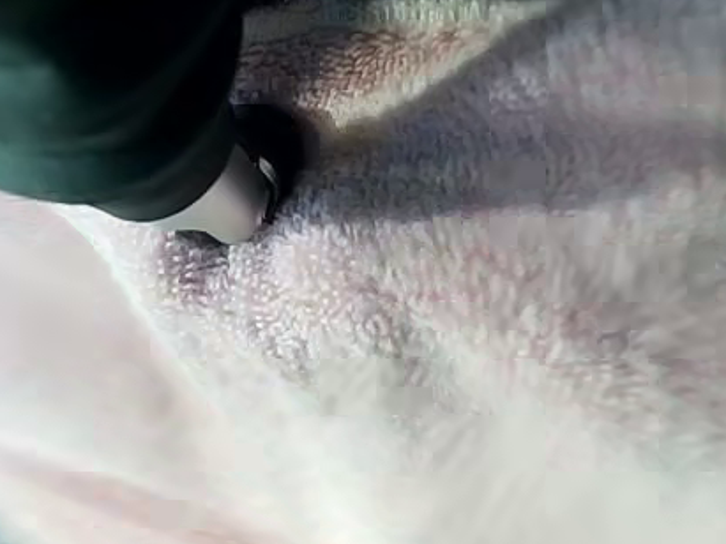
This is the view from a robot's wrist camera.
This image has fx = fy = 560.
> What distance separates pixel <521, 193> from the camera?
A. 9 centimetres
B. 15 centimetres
A
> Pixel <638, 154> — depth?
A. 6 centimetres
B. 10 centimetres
B
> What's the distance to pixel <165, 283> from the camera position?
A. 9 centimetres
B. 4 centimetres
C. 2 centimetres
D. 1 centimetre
A
